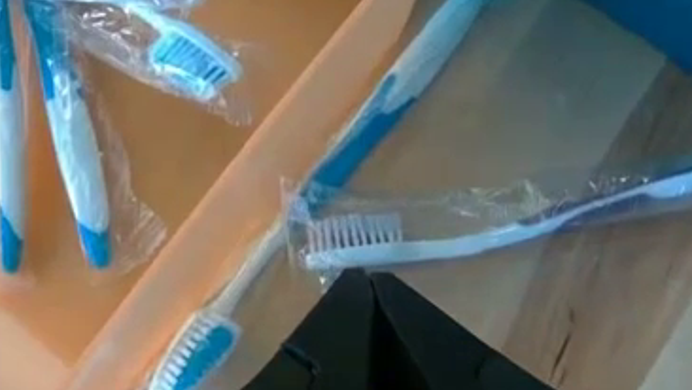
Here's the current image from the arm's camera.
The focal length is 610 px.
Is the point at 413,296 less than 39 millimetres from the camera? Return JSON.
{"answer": false}
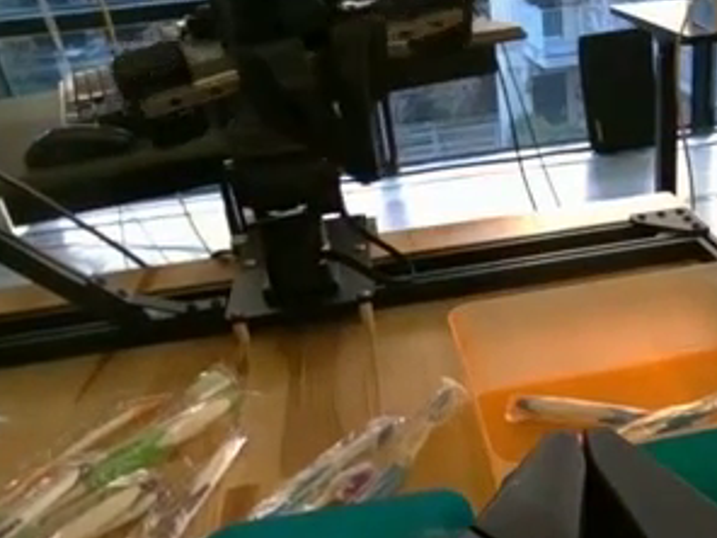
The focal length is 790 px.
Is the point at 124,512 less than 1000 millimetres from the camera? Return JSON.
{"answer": true}
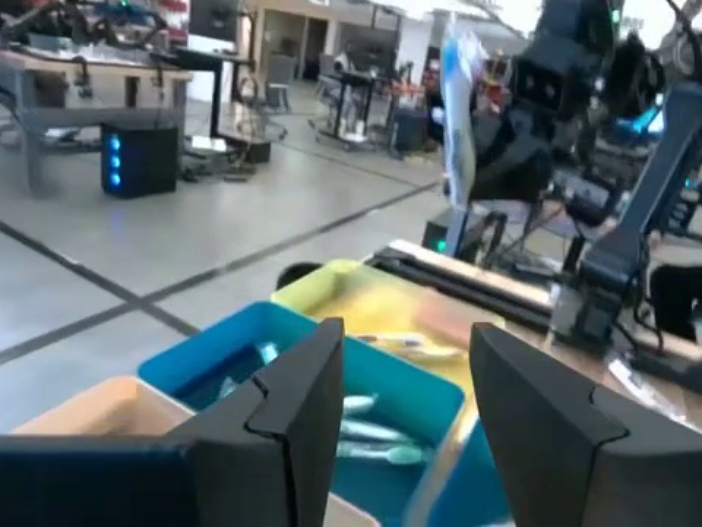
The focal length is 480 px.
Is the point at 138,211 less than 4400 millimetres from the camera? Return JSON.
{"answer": true}
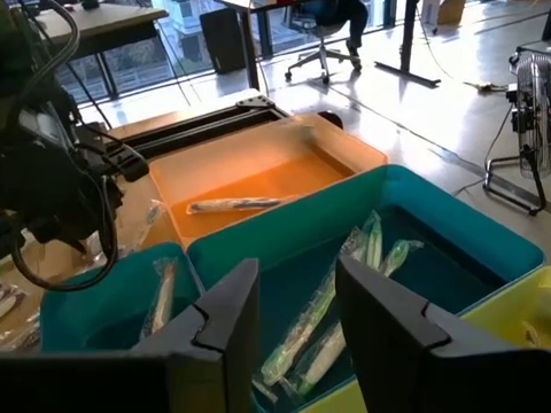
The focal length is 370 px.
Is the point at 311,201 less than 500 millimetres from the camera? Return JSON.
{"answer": true}
